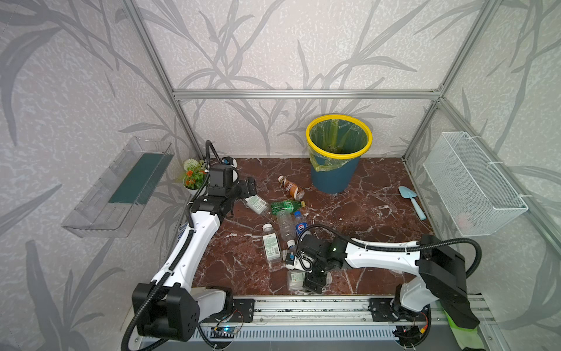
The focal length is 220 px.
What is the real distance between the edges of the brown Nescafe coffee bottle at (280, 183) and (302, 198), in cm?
13.8
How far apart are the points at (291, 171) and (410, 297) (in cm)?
76.4
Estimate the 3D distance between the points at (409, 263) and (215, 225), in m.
0.45
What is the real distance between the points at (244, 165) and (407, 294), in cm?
93.9
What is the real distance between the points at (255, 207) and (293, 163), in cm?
36.1
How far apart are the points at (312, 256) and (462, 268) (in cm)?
36.4
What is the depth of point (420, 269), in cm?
43.5
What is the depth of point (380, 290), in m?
0.80
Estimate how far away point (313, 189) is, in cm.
110.4
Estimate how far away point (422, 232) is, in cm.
94.7
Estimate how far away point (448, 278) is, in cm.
42.9
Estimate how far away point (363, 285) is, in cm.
80.9
